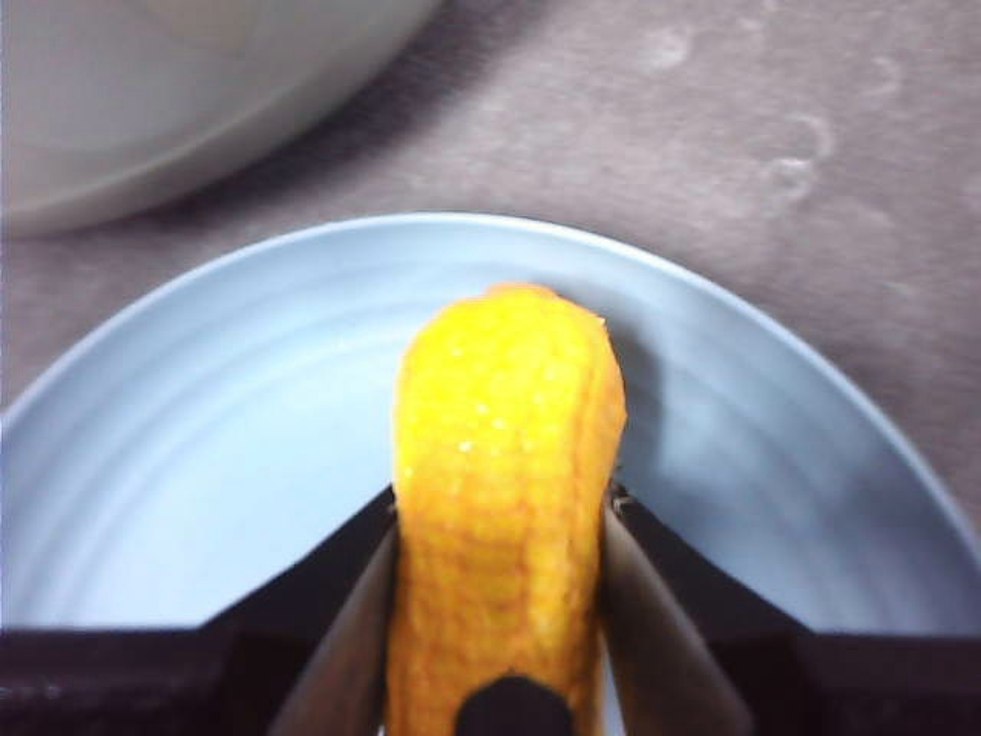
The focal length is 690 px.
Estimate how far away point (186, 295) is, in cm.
14.0
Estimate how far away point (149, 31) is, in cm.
15.8
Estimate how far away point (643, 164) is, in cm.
16.3
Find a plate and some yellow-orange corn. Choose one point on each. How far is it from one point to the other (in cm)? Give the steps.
Plate: pixel (206, 436), depth ~ 14.7 cm
Yellow-orange corn: pixel (509, 402), depth ~ 10.5 cm
Difference in the image plane ~ 6.5 cm
Depth difference = 14.7 - 10.5 = 4.2 cm
Straight-line distance = sqrt(difference in the image plane**2 + depth difference**2) = sqrt(6.5**2 + 4.2**2) = 7.7 cm
